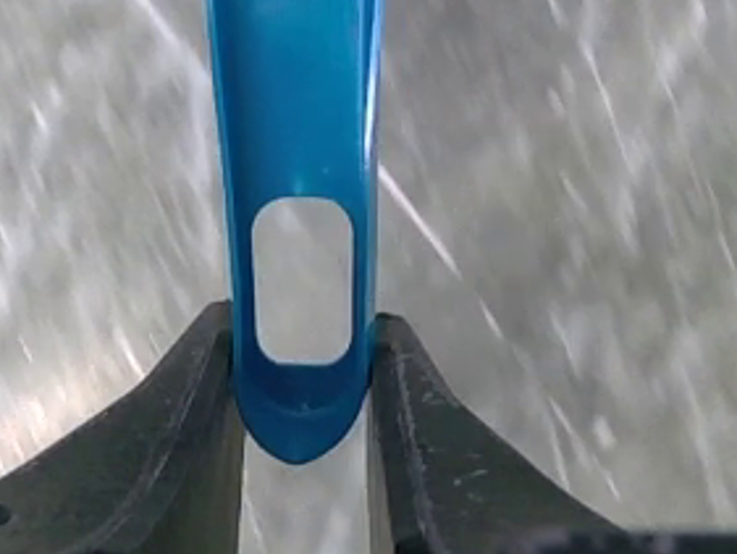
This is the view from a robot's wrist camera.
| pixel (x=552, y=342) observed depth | 370 millimetres |
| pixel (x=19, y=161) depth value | 349 millimetres |
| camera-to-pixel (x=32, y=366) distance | 344 millimetres |
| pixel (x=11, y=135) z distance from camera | 350 millimetres |
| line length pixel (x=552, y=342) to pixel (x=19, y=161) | 197 millimetres |
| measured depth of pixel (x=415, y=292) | 365 millimetres |
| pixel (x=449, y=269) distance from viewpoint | 367 millimetres |
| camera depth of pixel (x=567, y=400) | 369 millimetres |
